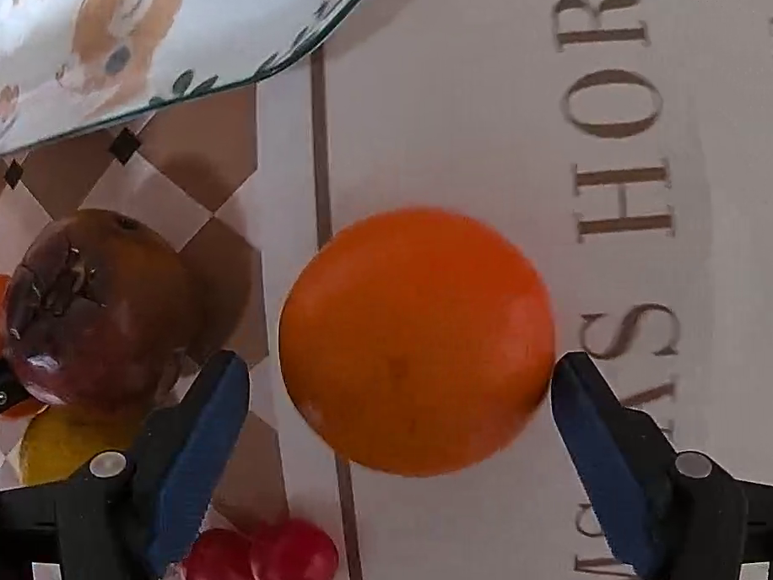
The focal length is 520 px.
Q: Let me know the depth of the dark brownish fruit seen at (x=99, y=306).
[a] 122 millimetres [b] 178 millimetres
A: a
Q: Can you estimate how wide the dark orange seen at (x=418, y=337) actually is?
[a] 62 millimetres [b] 108 millimetres
A: a
Q: So how far is the dark orange seen at (x=418, y=337) from the dark brownish fruit seen at (x=99, y=306)?
[a] 153 millimetres [b] 491 millimetres [c] 274 millimetres [d] 86 millimetres
A: d
